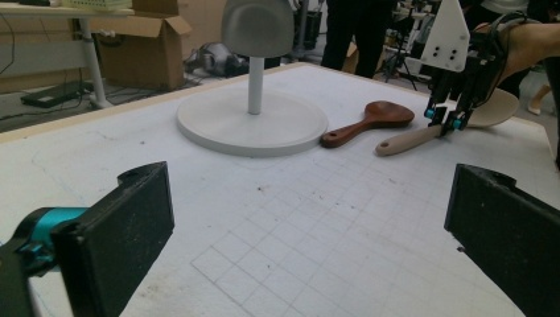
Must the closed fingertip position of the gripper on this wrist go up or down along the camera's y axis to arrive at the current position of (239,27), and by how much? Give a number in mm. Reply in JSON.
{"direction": "up", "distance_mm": 151}

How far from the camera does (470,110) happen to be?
0.385 meters

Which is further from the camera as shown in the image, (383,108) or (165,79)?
(165,79)

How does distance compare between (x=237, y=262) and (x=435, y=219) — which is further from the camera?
(x=435, y=219)

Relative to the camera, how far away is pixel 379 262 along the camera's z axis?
0.215 metres

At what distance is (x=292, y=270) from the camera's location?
202 millimetres

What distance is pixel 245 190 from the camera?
27.2 cm

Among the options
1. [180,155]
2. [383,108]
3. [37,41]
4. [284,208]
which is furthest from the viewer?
[37,41]

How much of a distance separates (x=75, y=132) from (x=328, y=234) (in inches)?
12.15

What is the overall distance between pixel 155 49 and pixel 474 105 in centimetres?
212.5

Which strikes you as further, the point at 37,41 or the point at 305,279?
the point at 37,41

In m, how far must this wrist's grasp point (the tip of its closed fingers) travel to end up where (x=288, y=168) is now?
0.199

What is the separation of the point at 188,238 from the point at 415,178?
9.76 inches

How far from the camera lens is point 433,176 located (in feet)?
1.080

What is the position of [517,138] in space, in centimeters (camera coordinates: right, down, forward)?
(38.6, -3.3, 46.3)

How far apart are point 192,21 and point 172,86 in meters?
0.900

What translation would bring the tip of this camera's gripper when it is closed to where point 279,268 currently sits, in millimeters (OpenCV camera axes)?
(-10, 70, 88)

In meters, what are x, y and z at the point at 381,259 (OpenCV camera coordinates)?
(0.077, 0.077, 0.217)

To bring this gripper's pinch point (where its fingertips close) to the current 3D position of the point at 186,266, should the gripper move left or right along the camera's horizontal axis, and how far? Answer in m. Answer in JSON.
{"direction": "left", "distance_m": 0.074}

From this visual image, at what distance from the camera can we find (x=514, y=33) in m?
0.347

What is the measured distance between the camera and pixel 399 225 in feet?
0.830

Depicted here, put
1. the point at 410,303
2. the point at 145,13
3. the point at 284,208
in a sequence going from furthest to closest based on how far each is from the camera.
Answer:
the point at 145,13
the point at 284,208
the point at 410,303

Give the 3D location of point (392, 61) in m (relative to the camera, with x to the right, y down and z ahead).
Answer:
(1.358, -1.167, 3.440)

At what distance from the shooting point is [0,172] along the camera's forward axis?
0.259 metres

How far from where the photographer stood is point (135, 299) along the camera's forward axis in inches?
6.79

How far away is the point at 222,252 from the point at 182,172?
0.111 metres

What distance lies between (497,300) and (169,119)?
0.385 metres
